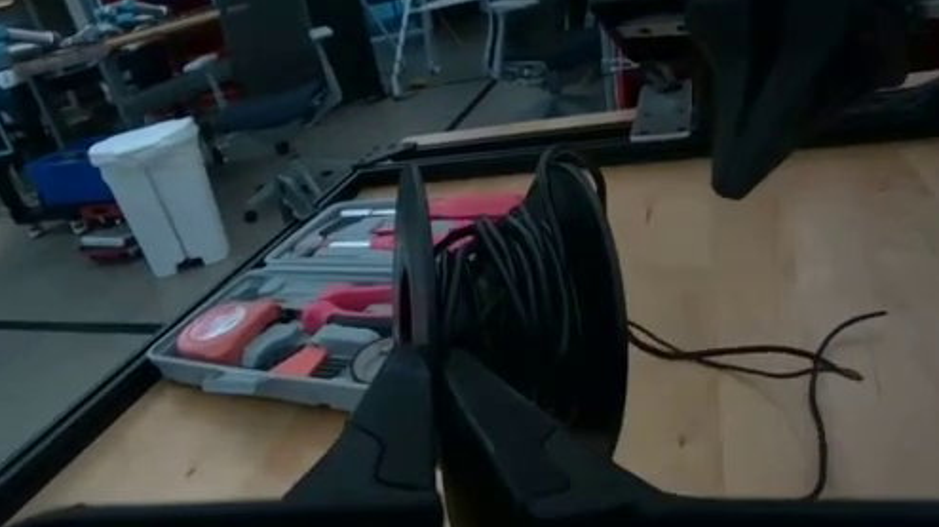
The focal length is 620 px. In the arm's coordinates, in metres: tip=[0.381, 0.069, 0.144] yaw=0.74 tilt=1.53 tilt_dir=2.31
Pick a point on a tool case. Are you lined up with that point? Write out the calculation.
Tool case: pixel (331, 389)
Spot straight below the gripper: (448, 378)
Offset right in the image: about -0.066 m
Offset up in the image: about 0.186 m
Image right, in the arm's axes = (cos(yaw), sin(yaw)) = (cos(0.74), sin(0.74)) = (0.738, 0.674)
Image up, in the arm's axes = (-sin(yaw), cos(yaw)) = (-0.674, 0.738)
Move = offset right * image right + offset up * image up = -0.066 * (0.738, 0.674) + 0.186 * (-0.674, 0.738) = (-0.174, 0.093) m
New position = tip + move = (0.381, 0.069) + (-0.174, 0.093) = (0.207, 0.162) m
Length of the move = sqrt((-0.174)^2 + 0.093^2) = 0.197 m
Lined up (within 0.02 m)? 0.197 >= 0.02, so no
